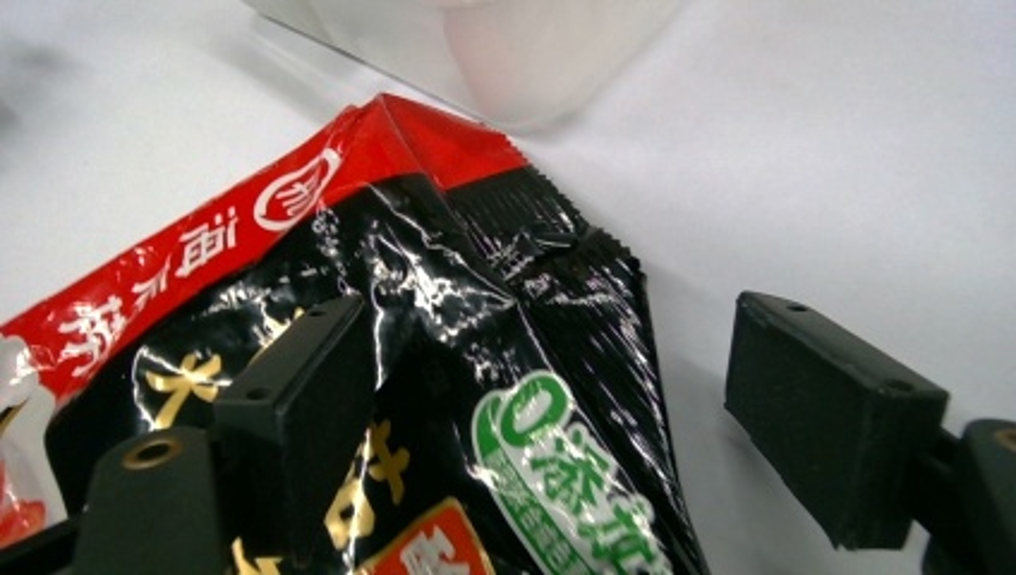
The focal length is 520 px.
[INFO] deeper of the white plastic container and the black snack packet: The white plastic container.
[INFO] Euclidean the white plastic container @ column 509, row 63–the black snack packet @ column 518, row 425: 9.5 cm.
